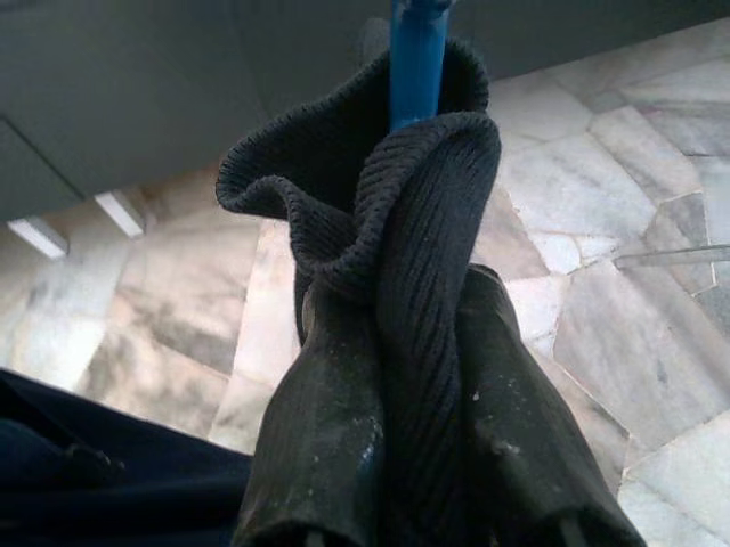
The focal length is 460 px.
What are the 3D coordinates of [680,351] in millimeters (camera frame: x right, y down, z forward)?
(519, 124, 763)

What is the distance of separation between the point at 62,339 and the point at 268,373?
0.46 meters

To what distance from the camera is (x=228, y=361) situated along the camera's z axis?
856mm

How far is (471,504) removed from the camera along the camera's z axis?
5.8 centimetres

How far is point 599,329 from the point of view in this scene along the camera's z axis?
0.80m

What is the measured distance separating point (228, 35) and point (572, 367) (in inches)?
28.97

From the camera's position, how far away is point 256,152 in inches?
3.34

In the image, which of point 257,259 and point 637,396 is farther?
point 257,259

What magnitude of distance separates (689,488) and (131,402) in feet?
2.99

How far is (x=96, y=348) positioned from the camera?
2.970ft

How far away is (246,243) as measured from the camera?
99.6cm

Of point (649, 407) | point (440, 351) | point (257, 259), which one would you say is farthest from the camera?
point (257, 259)

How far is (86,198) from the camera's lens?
84.1 centimetres

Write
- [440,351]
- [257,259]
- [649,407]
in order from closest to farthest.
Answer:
[440,351], [649,407], [257,259]

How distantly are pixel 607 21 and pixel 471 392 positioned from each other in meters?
0.99

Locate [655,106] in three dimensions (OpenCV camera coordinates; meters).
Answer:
(0.660, -0.394, 1.052)

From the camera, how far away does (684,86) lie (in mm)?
1074

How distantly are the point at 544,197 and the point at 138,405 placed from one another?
89.0 centimetres

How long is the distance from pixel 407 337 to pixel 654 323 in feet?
2.90

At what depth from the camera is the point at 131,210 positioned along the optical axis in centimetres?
101.3

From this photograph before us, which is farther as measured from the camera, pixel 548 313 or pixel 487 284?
pixel 548 313

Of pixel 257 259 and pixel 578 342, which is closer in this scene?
pixel 578 342

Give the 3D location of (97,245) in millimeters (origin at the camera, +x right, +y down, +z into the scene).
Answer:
(-624, -73, 1052)
